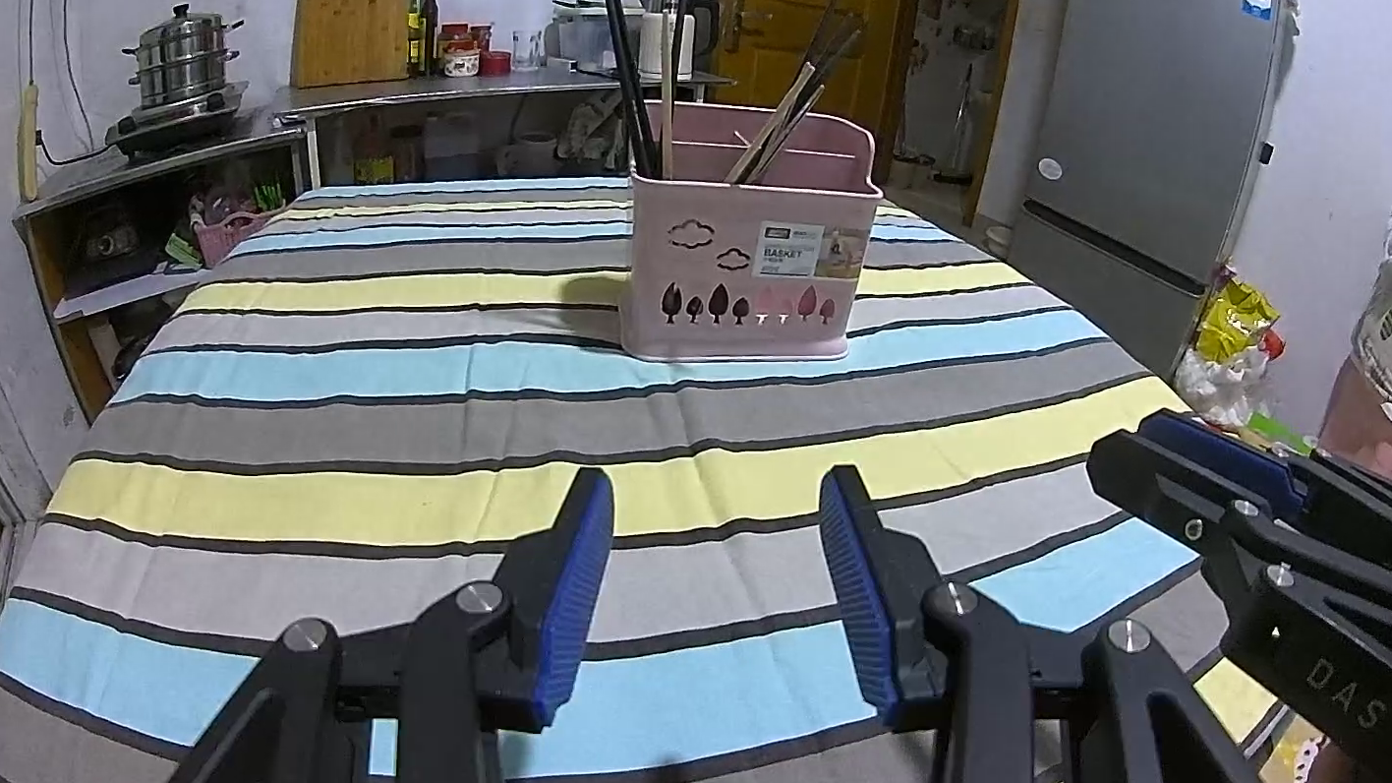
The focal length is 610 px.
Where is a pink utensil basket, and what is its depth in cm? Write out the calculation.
Position in the image: (734, 273)
Edges: (633, 227), (865, 247)
Span in the image = sqrt((865 - 633)**2 + (247 - 227)**2) = 233 px
True span ~ 13.6 cm
Distance = focal length * true span / span in the image = 610 * 13.6 / 233 = 35.6 cm
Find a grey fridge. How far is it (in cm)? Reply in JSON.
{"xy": [1150, 153], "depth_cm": 96.8}
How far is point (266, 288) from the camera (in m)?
0.37
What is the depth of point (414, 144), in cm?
143.5
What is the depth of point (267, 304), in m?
0.35
